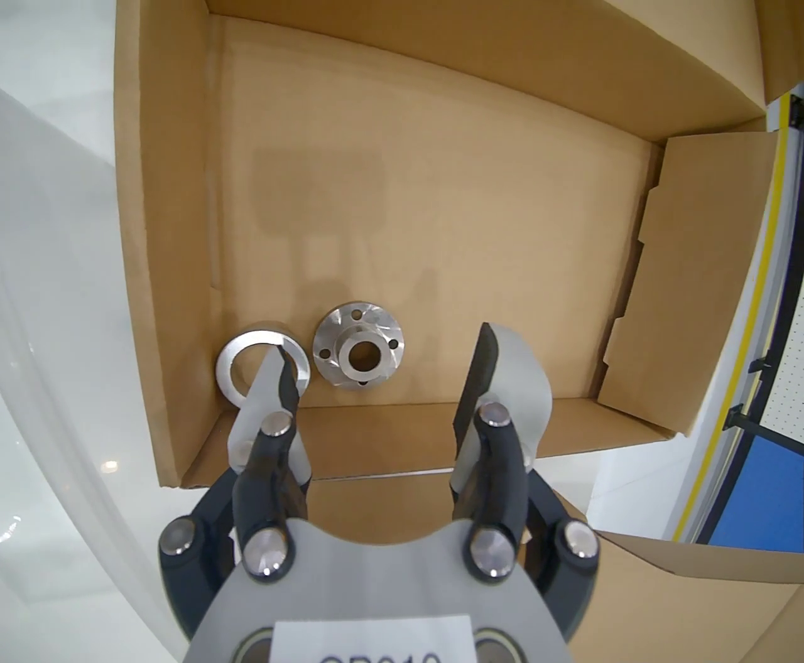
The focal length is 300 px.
Give me the width of the metal flanged hub at [358, 344], please.
=> 54 mm.
How far back from the lens is the metal flanged hub at [358, 344]?
=> 185 mm.
